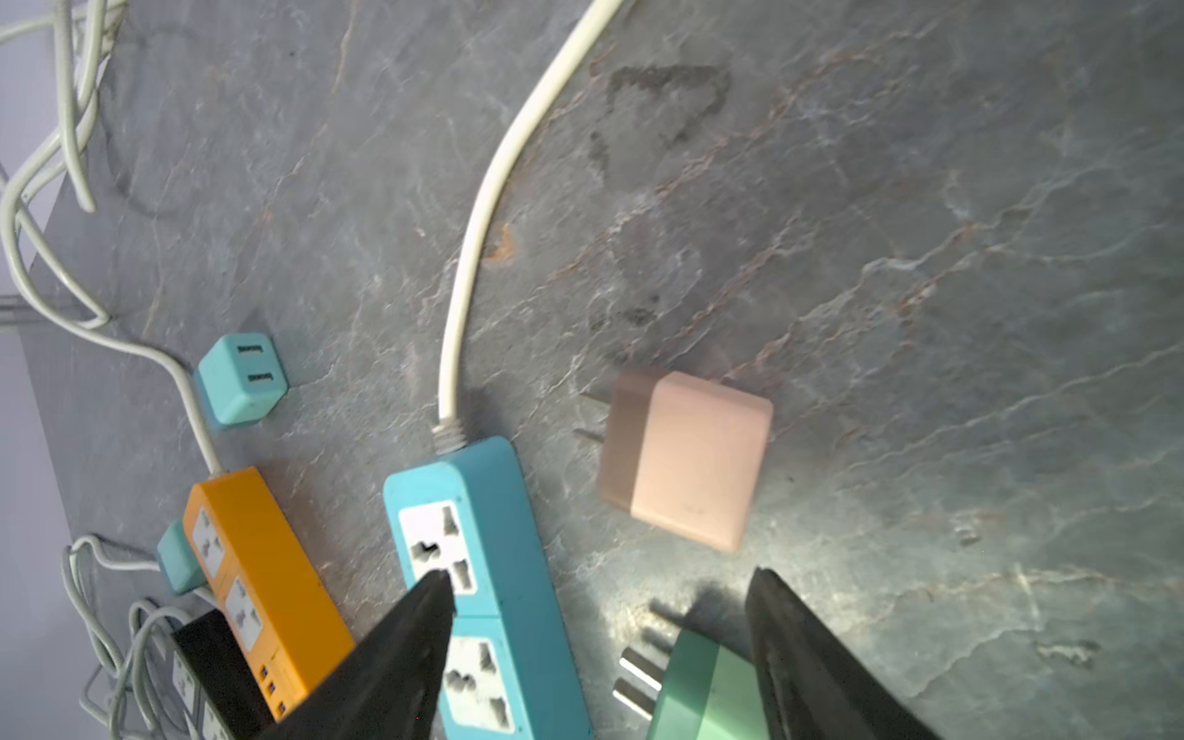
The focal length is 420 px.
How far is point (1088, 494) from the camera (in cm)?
9.9
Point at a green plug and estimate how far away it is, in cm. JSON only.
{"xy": [709, 692], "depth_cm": 12.5}
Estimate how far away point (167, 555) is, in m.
0.308
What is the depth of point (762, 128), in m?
0.123
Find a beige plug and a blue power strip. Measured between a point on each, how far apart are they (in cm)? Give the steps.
Beige plug: at (688, 427), depth ~ 11.6 cm
Blue power strip: at (458, 504), depth ~ 15.4 cm
Difference across the image ~ 8.3 cm
Depth difference = 15.4 - 11.6 = 3.8 cm
Straight-line distance = sqrt(difference across the image**2 + depth difference**2) = sqrt(8.3**2 + 3.8**2) = 9.1 cm
